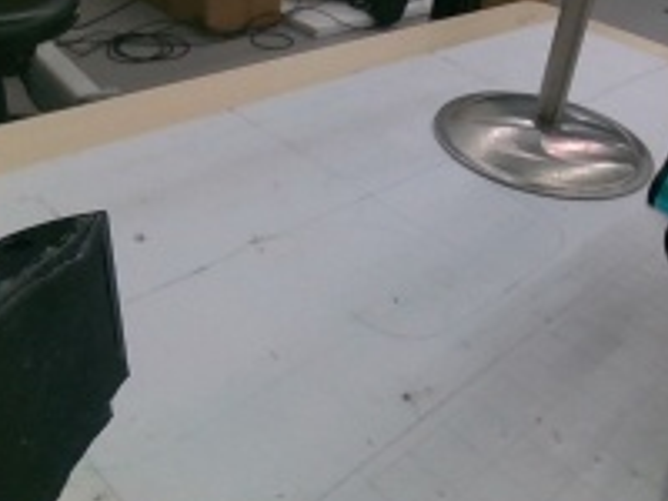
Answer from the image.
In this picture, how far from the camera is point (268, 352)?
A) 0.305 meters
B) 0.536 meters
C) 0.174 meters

A

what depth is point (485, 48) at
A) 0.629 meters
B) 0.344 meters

A

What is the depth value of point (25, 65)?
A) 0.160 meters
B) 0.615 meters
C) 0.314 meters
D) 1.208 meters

D

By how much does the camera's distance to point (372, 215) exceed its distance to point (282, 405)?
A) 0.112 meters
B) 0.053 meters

A

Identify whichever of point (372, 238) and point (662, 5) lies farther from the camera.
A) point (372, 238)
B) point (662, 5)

B

